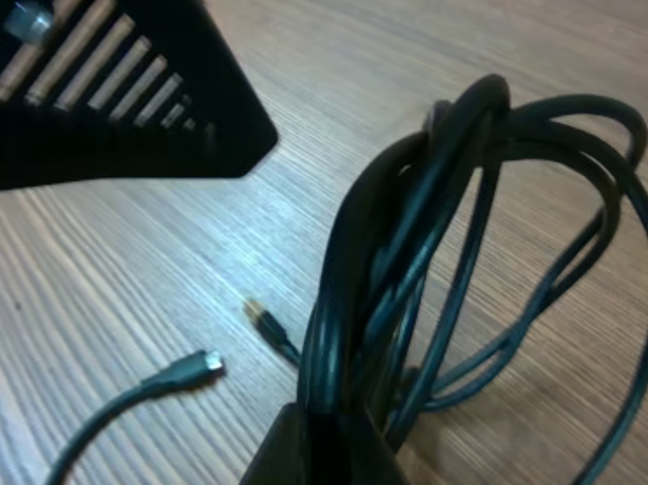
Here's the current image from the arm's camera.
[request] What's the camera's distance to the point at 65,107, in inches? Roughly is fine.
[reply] It's 4 inches away.
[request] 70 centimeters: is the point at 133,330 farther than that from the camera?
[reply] No.
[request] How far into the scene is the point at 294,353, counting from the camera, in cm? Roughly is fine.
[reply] 30 centimeters.
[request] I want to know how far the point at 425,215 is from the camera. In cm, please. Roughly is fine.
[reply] The depth is 11 centimeters.
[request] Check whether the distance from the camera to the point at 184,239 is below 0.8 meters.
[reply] Yes.
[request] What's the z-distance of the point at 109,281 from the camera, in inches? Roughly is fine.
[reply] It's roughly 14 inches from the lens.
